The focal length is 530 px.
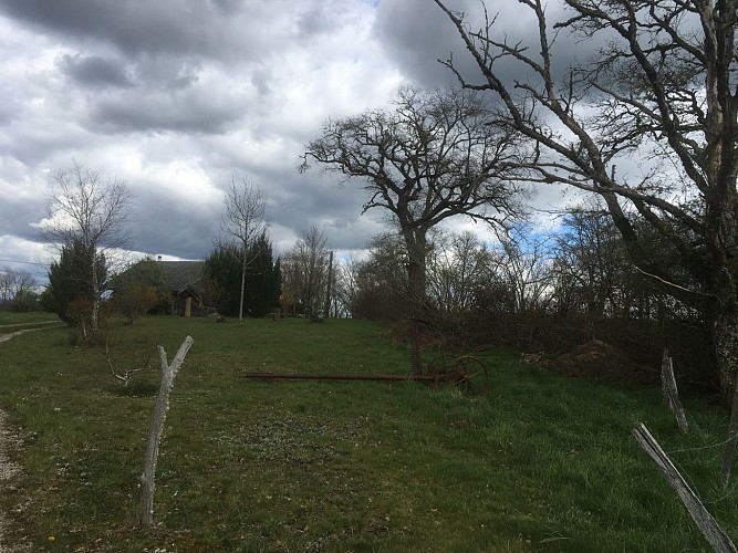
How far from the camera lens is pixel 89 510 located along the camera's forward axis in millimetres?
4770

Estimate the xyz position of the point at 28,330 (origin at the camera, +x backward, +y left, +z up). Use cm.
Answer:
(-2480, 1600, -252)

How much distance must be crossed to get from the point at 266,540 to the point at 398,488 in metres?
1.69

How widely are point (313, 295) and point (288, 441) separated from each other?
4135cm

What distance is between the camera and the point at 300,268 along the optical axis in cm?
5684

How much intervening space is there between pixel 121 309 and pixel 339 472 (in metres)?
22.3

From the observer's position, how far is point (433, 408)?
29.9 ft

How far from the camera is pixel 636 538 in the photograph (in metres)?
4.17

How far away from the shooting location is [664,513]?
15.2 feet

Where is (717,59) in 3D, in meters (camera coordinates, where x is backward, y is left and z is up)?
(-8.86, -5.84, 3.65)

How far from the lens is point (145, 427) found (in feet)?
24.8

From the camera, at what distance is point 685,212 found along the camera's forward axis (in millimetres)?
10047

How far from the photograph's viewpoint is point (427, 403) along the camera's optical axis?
9438 millimetres

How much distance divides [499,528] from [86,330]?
17.5 meters

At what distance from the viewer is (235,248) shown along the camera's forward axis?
40750 mm

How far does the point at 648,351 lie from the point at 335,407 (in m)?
7.30

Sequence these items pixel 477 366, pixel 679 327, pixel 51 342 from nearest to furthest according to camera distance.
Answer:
pixel 679 327 → pixel 477 366 → pixel 51 342

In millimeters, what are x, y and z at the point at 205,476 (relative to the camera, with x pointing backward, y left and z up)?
(-5734, 1778, -2168)

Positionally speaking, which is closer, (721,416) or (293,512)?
(293,512)

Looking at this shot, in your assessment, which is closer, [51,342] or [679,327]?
[679,327]

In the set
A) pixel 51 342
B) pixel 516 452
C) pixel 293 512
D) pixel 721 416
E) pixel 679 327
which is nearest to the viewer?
pixel 293 512

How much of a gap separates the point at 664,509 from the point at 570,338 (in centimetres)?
1100

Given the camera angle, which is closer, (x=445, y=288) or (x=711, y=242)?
(x=711, y=242)
